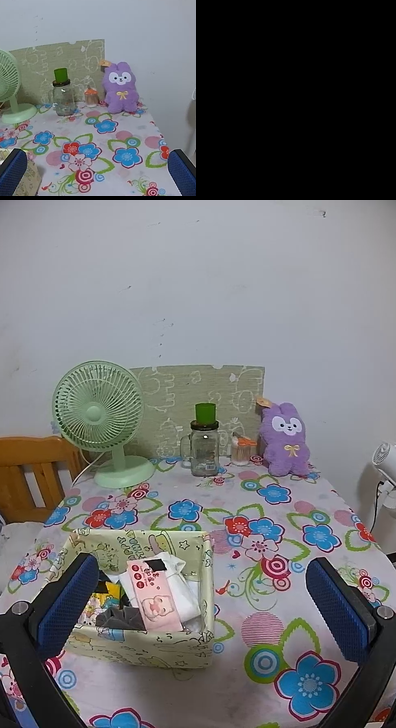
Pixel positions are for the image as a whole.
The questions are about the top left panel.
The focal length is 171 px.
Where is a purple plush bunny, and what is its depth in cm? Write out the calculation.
Location: (122, 87)
Endpoints: (104, 90), (135, 86)
Apparent size = √((135 - 104)² + (90 - 86)²) = 31 px
Physical size ≈ 12.8 cm
Depth = focal length × physical size / apparent size = 171 × 12.8 / 31 = 70.6 cm
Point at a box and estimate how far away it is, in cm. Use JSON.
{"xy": [23, 192], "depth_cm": 28.4}
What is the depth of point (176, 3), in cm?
63.4
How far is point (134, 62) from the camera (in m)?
0.755
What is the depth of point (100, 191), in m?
0.344
